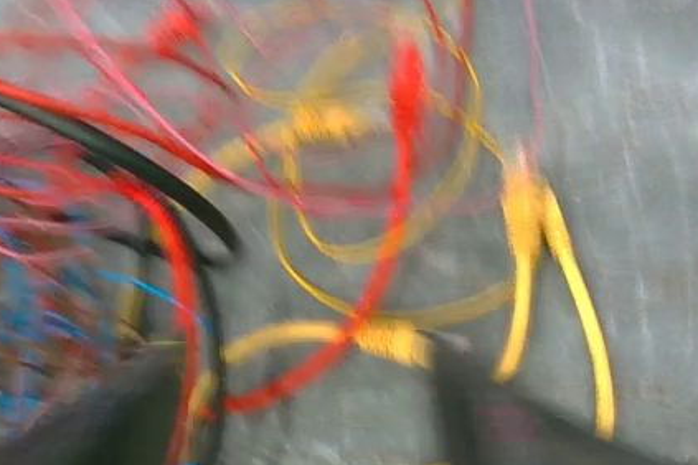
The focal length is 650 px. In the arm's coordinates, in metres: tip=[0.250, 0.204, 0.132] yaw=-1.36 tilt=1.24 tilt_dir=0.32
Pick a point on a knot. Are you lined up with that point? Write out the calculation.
Knot: at (393, 340)
Spot straight below the gripper: (398, 411)
Offset right in the picture ~ 0.001 m
Offset up in the picture ~ 0.026 m
Picture right, in the arm's axes = (cos(yaw), sin(yaw)) = (cos(-1.36), sin(-1.36)) = (0.209, -0.978)
Picture up, in the arm's axes = (-sin(yaw), cos(yaw)) = (0.978, 0.209)
Move = offset right * picture right + offset up * picture up = 0.001 * (0.209, -0.978) + 0.026 * (0.978, 0.209) = (0.026, 0.004) m
Goal = tip + move = (0.250, 0.204) + (0.026, 0.004) = (0.276, 0.208) m
Distance to move = sqrt(0.026**2 + 0.004**2) = 0.026 m
Lined up (within 0.02 m)? 0.026 >= 0.02, so no
